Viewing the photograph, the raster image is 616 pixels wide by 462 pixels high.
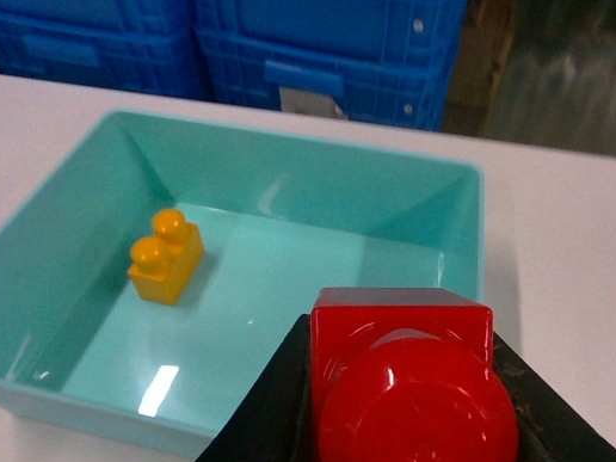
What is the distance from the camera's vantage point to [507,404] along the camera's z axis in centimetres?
6.6

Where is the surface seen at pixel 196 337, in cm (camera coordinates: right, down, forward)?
(-8.6, 8.2, 37.6)

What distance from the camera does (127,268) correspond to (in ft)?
1.377

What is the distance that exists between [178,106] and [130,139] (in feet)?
0.585

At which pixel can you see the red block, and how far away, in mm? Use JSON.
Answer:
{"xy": [411, 408], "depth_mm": 63}

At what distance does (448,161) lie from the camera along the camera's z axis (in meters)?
0.363

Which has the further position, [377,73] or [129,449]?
[377,73]

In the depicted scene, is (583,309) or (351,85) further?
(351,85)

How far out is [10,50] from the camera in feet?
2.248

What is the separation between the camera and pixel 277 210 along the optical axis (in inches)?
17.51

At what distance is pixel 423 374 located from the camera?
0.209 ft

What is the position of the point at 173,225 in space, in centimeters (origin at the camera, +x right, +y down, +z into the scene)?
(-10.3, -0.4, 37.8)

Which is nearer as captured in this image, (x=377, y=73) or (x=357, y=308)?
(x=357, y=308)

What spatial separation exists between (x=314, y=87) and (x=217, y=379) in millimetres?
386

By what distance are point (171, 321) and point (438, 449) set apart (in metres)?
0.349

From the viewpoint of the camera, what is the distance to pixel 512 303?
39.4cm

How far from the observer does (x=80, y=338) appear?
0.378 m

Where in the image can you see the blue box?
(23, 385)

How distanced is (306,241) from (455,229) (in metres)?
0.132
